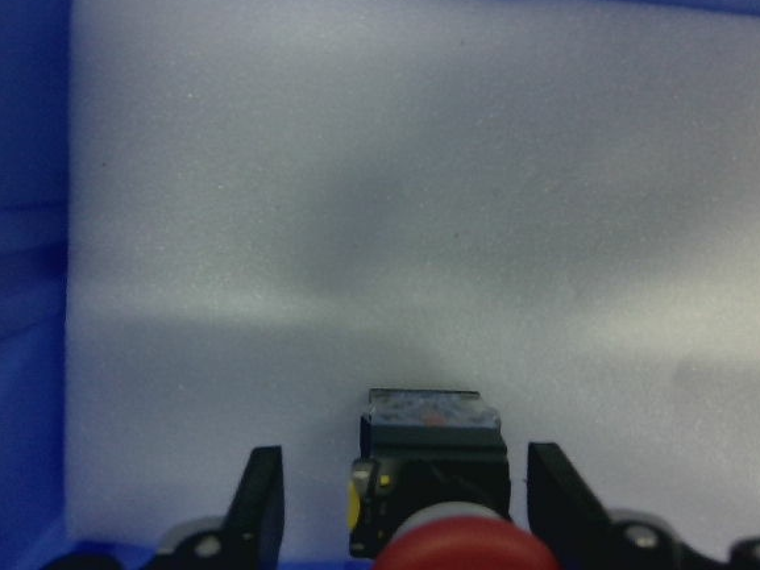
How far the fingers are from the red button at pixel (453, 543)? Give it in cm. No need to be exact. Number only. 4
